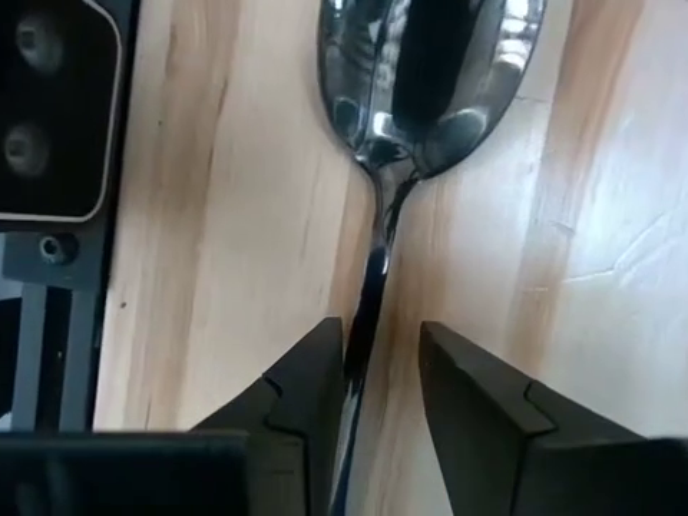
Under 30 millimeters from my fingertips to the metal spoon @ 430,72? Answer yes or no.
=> no
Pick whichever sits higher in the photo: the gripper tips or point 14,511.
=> the gripper tips
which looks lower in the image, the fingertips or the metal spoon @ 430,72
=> the fingertips
